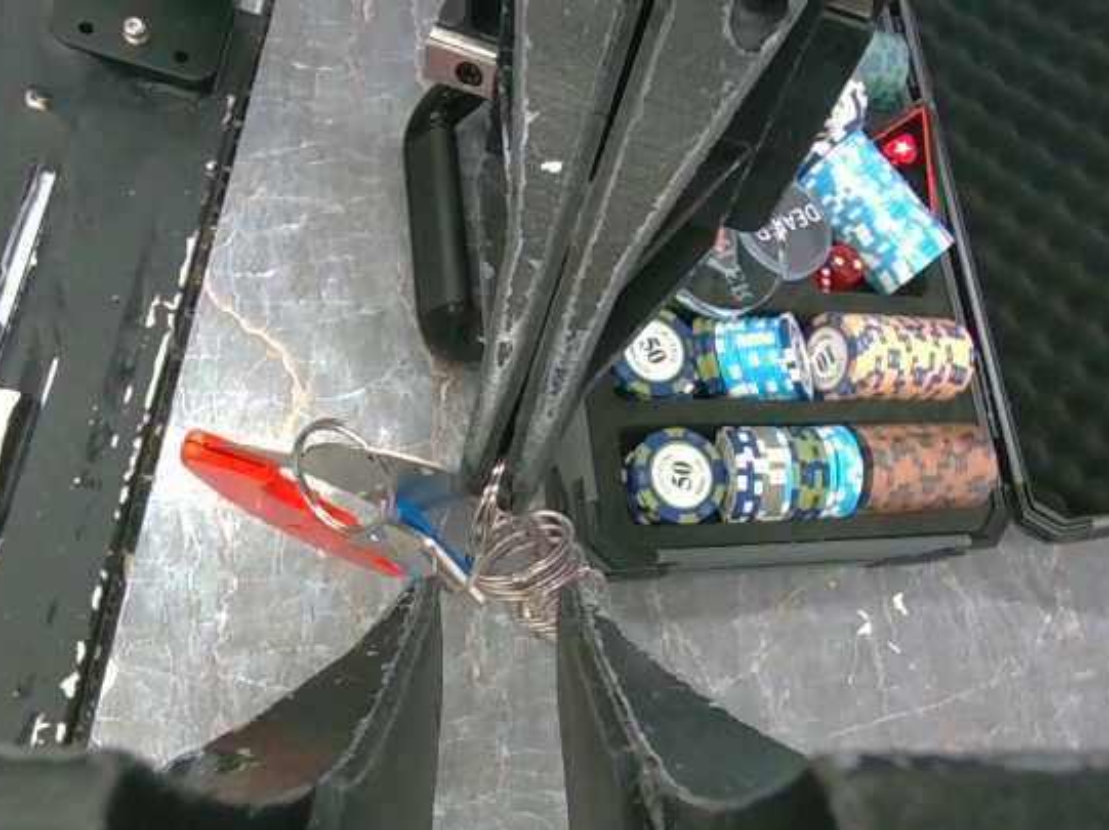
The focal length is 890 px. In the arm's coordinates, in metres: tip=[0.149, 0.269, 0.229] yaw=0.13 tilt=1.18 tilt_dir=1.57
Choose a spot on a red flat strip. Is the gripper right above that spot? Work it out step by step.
Red flat strip: at (279, 501)
Going straight down, the gripper lands at: (345, 681)
Error right in the image ≈ -0.035 m
Error up in the image ≈ 0.026 m
Image right, in the arm's axes = (cos(yaw), sin(yaw)) = (cos(0.13), sin(0.13)) = (0.992, 0.130)
Image up, in the arm's axes = (-sin(yaw), cos(yaw)) = (-0.130, 0.992)
Move = error right * image right + error up * image up = -0.035 * (0.992, 0.130) + 0.026 * (-0.130, 0.992) = (-0.038, 0.021) m
Target = tip + move = (0.149, 0.269) + (-0.038, 0.021) = (0.111, 0.290) m
Length of the move = sqrt((-0.038)^2 + 0.021^2) = 0.043 m
Lined up (within 0.02 m)? 0.043 >= 0.02, so no
